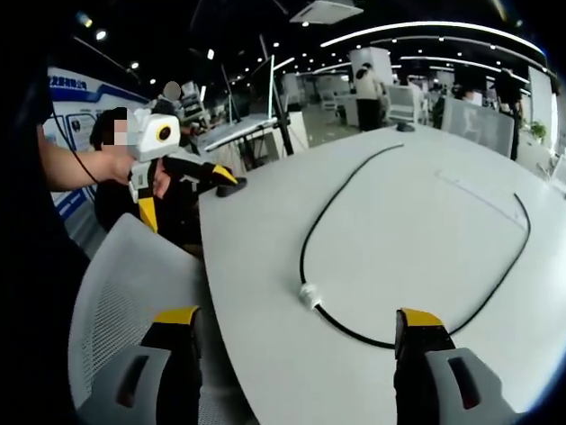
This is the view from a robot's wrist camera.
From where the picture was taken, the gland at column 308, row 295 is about 214mm away.
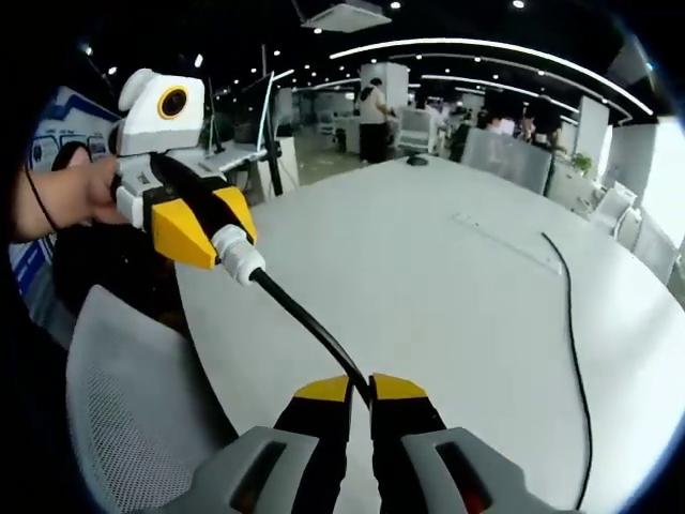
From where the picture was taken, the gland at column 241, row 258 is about 98mm away.
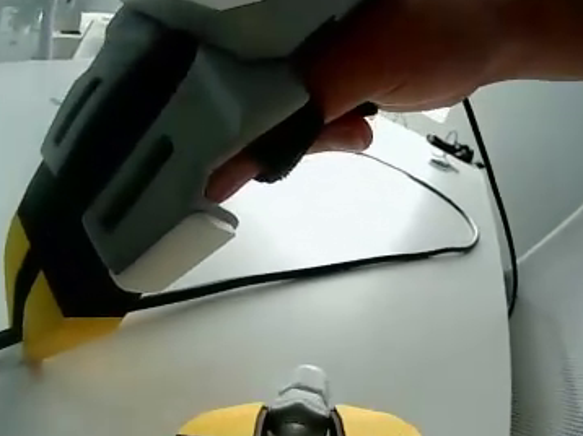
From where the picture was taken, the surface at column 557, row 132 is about 1731mm away.
